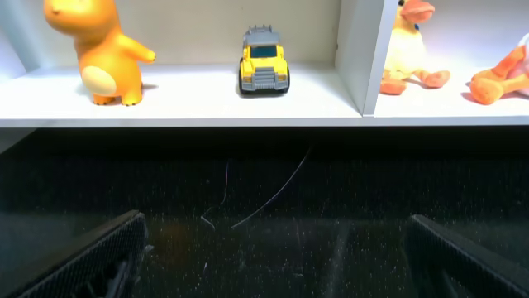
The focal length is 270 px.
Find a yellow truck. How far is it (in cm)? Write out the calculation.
Location: (264, 60)
Endpoints: (240, 60), (284, 58)
Size in the image = √((284 − 240)² + (60 − 58)²) = 44 px
True size ≈ 5.5 cm
Distance = focal length × true size ÷ size in the image = 270 × 5.5 ÷ 44 = 33.8 cm
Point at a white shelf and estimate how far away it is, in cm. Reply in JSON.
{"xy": [190, 101], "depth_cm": 33.1}
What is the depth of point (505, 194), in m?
0.319
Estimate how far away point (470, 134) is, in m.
0.437
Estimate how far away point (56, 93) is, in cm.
37.2
